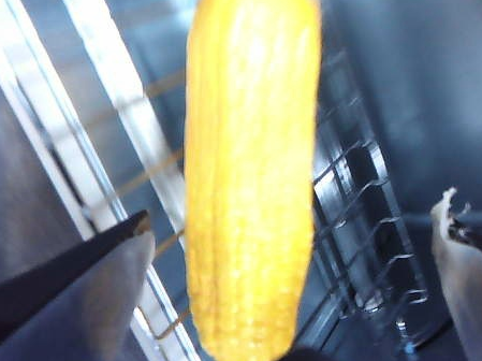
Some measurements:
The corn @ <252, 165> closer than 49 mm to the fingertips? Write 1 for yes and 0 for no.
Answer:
1
